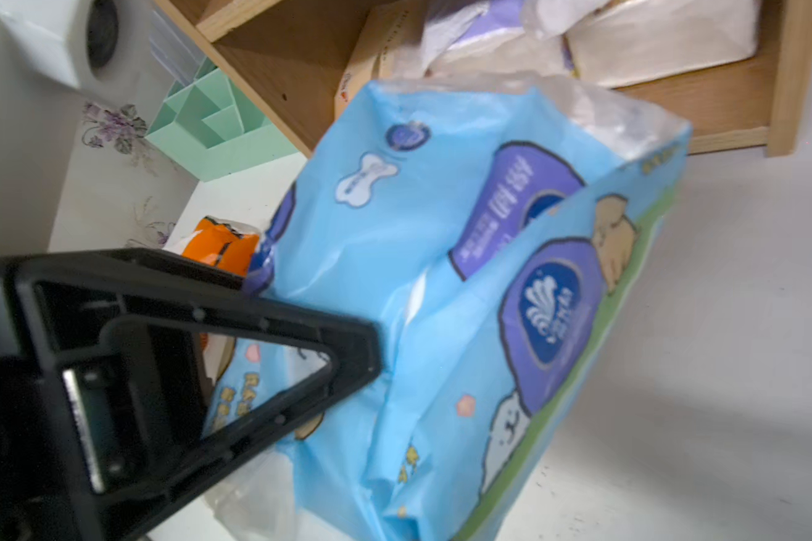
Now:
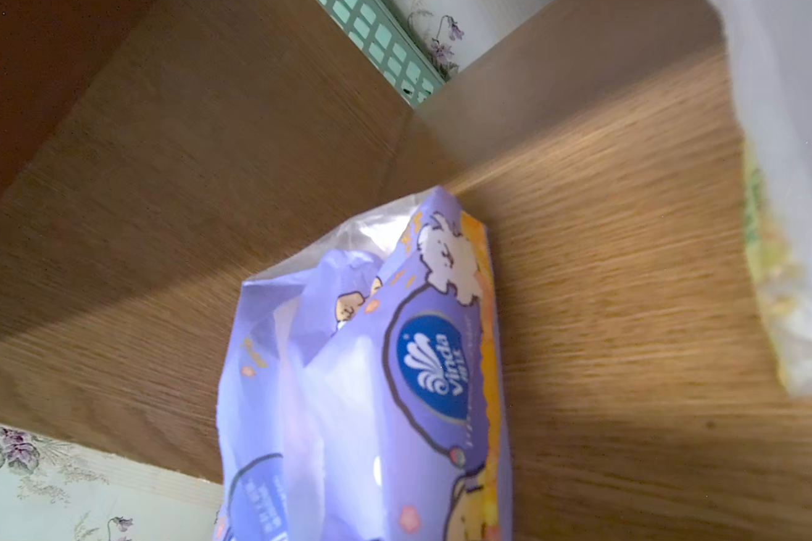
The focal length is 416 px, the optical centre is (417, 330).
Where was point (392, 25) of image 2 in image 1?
out of view
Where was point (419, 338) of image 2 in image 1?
moved
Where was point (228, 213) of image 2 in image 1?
out of view
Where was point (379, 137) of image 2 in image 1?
out of view
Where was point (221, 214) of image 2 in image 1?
out of view
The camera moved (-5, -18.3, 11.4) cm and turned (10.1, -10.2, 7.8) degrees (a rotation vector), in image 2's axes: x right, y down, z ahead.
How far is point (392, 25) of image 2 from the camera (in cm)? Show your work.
In image 1: out of view, so can't triangulate
Depth by eye ≈ 40.7 cm
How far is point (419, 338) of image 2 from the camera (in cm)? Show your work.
In image 1: it moved, so can't triangulate
Depth by eye ≈ 10.3 cm
